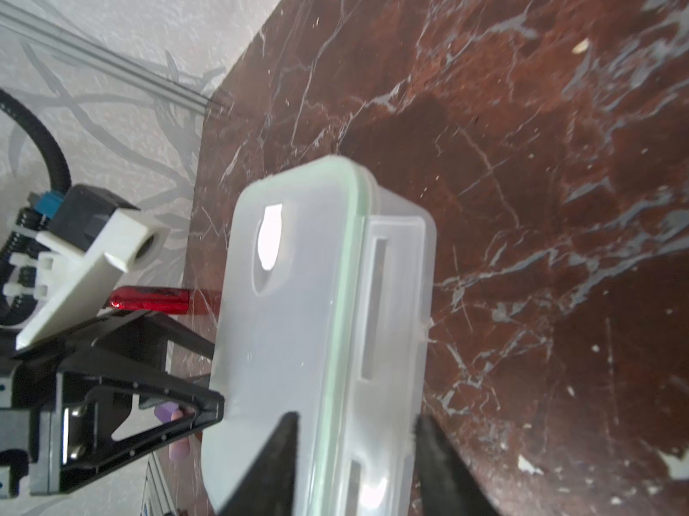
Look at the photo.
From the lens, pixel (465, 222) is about sixteen centimetres away.
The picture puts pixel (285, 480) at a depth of eight centimetres.
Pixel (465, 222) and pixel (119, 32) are seventy-one centimetres apart.
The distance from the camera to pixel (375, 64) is twenty-three centimetres.
